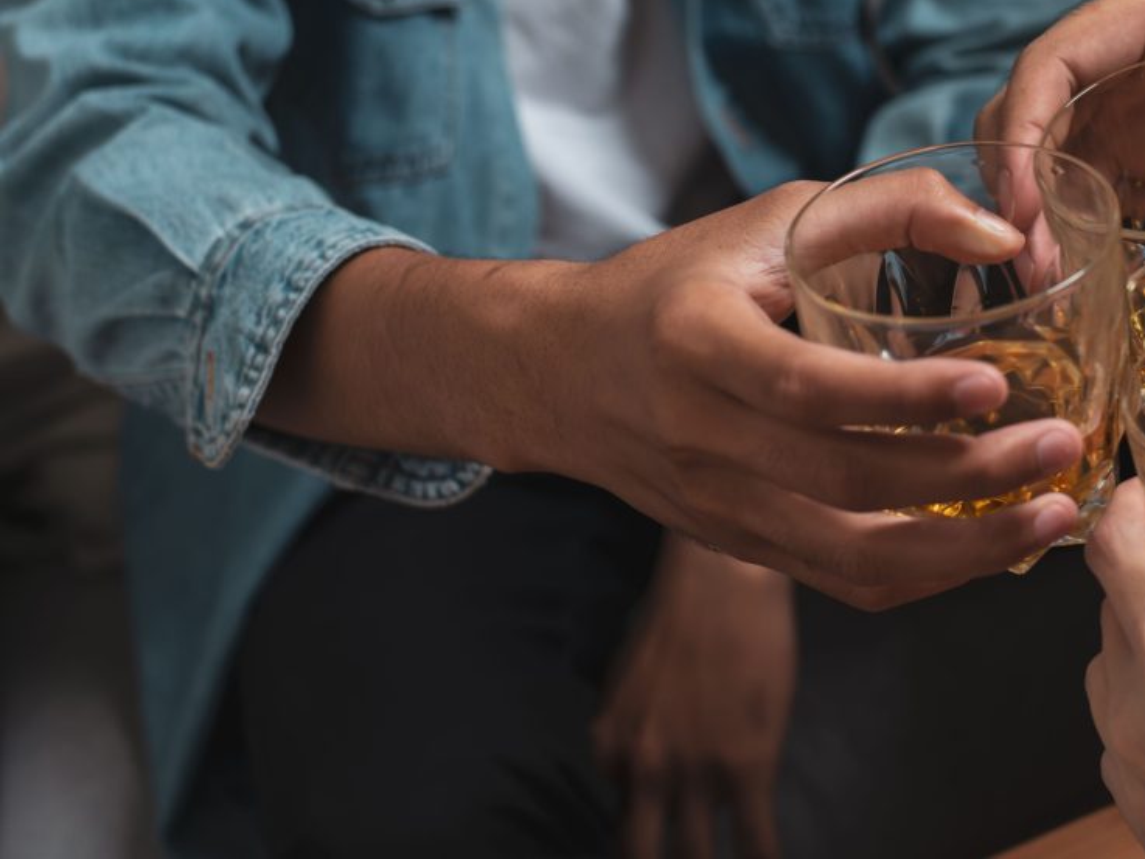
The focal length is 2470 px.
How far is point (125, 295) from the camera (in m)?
0.81
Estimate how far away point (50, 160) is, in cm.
83.9
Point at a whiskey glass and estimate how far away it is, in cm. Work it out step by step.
Location: (984, 302)
Edges: (838, 180), (1117, 415)
Span in the image = √((1117 - 838)² + (415 - 180)²) = 365 px
True span ≈ 9.0 cm
Distance = focal length · true span / span in the image = 2470 · 9.0 / 365 = 60.9 cm
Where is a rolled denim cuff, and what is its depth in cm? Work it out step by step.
Location: (258, 342)
Edges: (240, 232), (356, 488)
Span in the image = √((356 - 240)² + (488 - 232)²) = 281 px
True span ≈ 9.0 cm
Distance = focal length · true span / span in the image = 2470 · 9.0 / 281 = 79.1 cm
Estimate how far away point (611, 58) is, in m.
0.99
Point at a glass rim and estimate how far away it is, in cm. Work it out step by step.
Location: (953, 319)
Edges: (785, 261), (1119, 222)
Span in the image = √((1119 - 785)² + (261 - 222)²) = 336 px
True span ≈ 7.8 cm
Distance = focal length · true span / span in the image = 2470 · 7.8 / 336 = 57.3 cm
